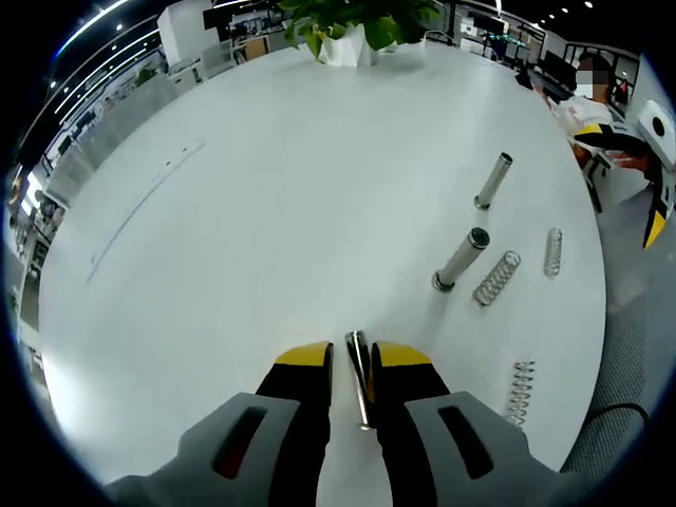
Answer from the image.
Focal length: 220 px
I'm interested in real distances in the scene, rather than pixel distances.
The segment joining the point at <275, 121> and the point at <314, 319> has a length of 270 mm.
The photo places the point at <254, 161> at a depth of 221 mm.
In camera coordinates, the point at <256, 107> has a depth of 309 mm.
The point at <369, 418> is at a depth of 97 mm.
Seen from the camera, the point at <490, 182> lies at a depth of 153 mm.
